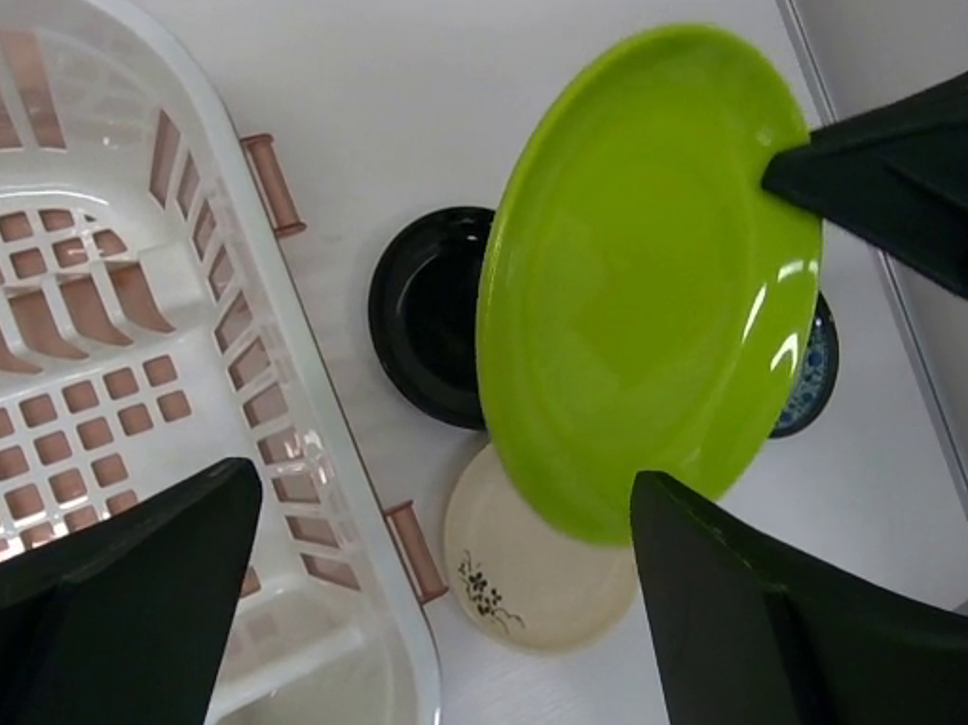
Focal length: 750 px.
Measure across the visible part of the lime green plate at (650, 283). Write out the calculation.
Actual size ≈ 14.5 cm
Edges: (591, 539), (708, 26)
Apparent size = √((708 - 591)² + (539 - 26)²) = 526 px
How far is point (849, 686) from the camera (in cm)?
6.2
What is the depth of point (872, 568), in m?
0.61
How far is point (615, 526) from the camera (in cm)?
22.6
